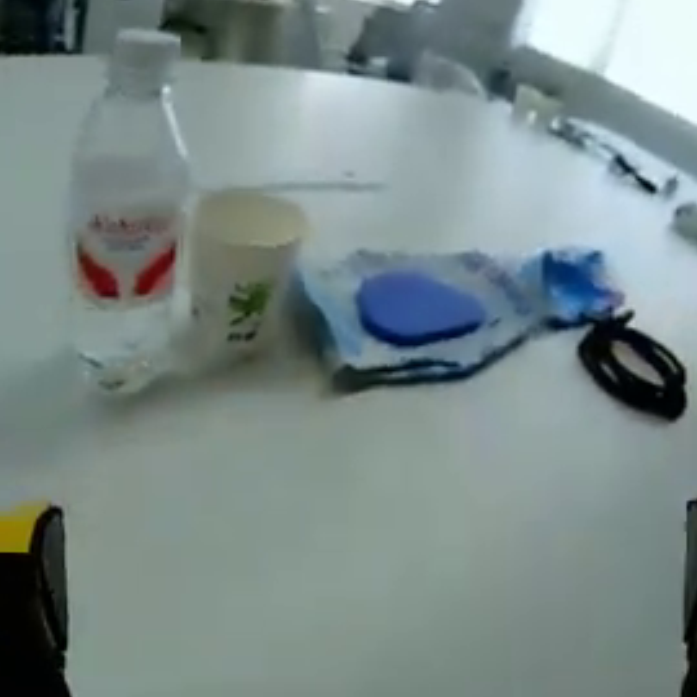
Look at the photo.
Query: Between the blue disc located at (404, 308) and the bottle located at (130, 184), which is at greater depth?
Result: The blue disc
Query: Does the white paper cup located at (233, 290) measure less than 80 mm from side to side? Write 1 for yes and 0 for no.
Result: 1
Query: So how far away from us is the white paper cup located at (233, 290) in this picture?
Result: 284 mm
